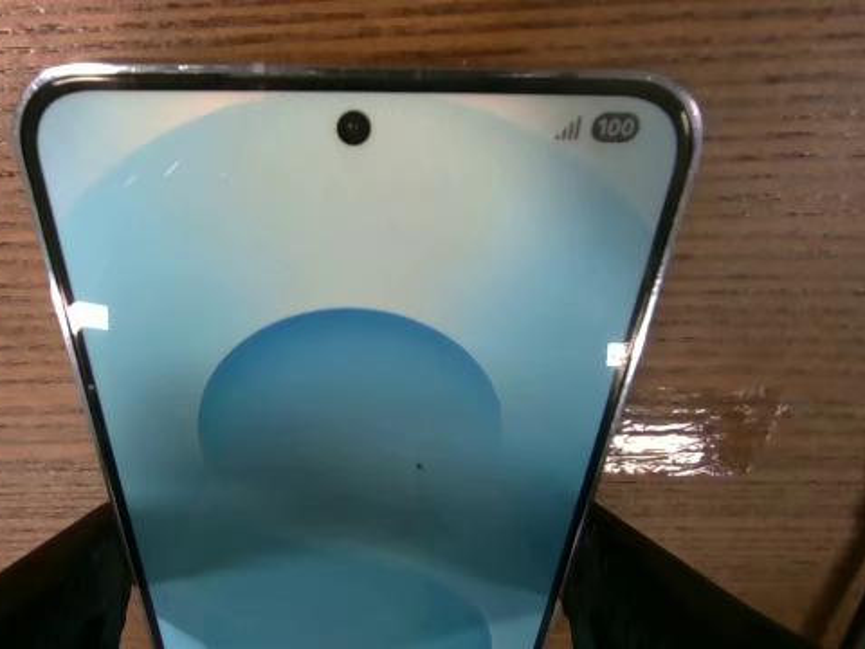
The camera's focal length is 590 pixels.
| the phone at pixel column 357, row 244 in-plane gripper correction (millimeters) | right by 2, up by 48 |
| the phone at pixel column 357, row 244 camera range (millimeters) | 75 |
